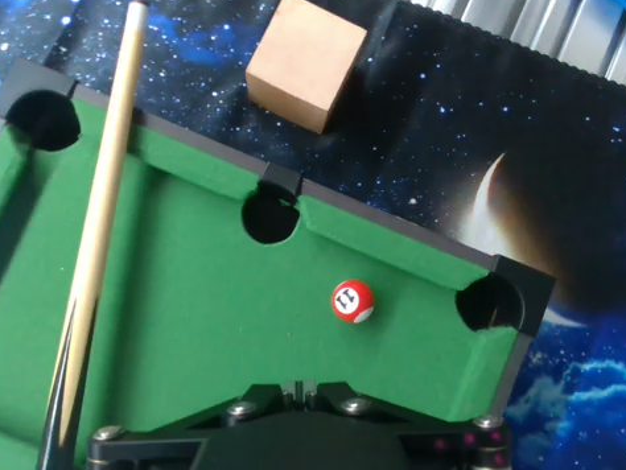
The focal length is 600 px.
grip width for the ball at [351, 293]: 23 mm
